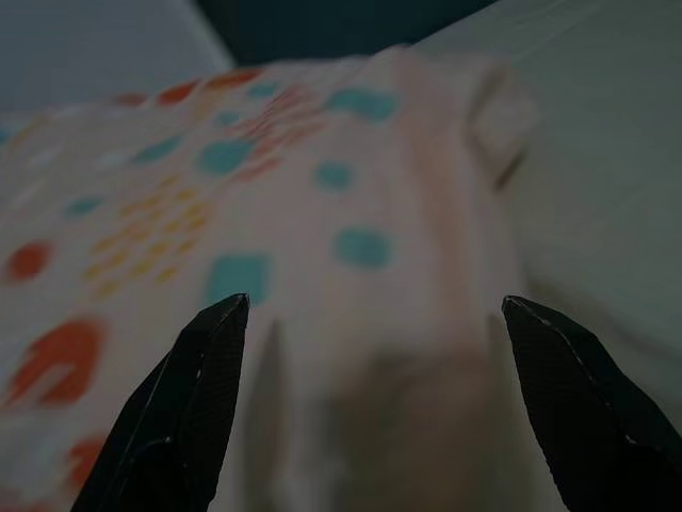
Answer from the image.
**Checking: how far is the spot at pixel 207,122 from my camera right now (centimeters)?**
around 23.6 cm

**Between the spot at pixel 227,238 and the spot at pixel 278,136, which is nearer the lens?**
the spot at pixel 227,238

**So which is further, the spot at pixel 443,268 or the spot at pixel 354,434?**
the spot at pixel 443,268

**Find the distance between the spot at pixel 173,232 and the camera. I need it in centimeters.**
around 16.7 cm

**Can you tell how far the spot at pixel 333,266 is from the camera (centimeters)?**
around 14.2 cm

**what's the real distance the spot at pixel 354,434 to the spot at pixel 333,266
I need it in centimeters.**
around 5.2 cm

